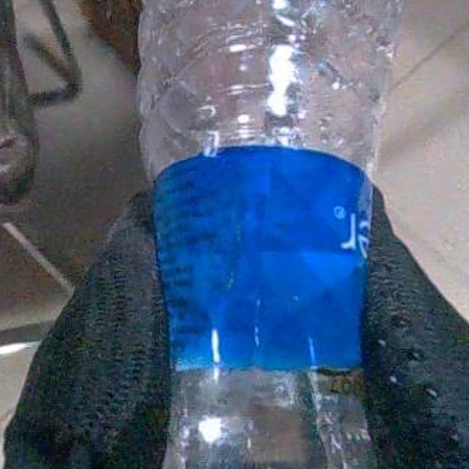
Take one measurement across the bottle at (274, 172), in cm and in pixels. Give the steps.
True span ≈ 2.9 cm
Opposite edges: (148, 166), (367, 177)
Span in the image = √((367 − 148)² + (177 − 166)²) = 219 px
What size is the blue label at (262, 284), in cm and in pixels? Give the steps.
True span ≈ 2.6 cm
Opposite edges: (262, 148), (262, 367)
Span in the image = 367 − 148 = 219 px
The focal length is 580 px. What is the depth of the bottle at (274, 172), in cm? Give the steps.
Depth = focal length × true span / span in the image = 580 × 2.9 / 219 = 7.7 cm
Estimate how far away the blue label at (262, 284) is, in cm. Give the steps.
Depth = focal length × true span / span in the image = 580 × 2.6 / 219 = 6.9 cm
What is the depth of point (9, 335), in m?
0.678
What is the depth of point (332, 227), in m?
0.069
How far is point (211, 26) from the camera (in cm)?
8.3
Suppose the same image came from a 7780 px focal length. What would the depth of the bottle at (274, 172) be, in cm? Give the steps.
Depth = focal length × true span / span in the image = 7780 × 2.9 / 219 = 103.0 cm
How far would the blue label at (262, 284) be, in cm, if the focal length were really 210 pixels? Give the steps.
Depth = focal length × true span / span in the image = 210 × 2.6 / 219 = 2.5 cm
